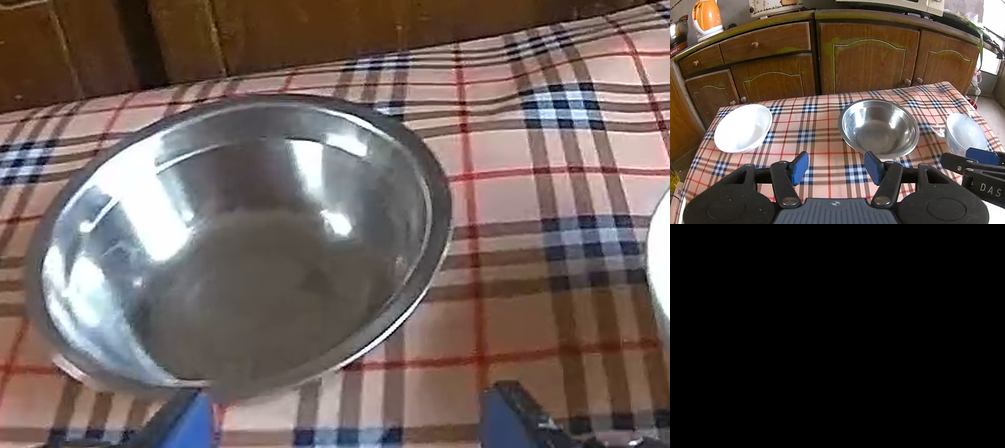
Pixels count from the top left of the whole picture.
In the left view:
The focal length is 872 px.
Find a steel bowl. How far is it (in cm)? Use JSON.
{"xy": [241, 243], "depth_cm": 37.6}
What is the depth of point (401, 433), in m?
0.303
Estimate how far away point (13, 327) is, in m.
0.369
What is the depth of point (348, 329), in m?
0.338
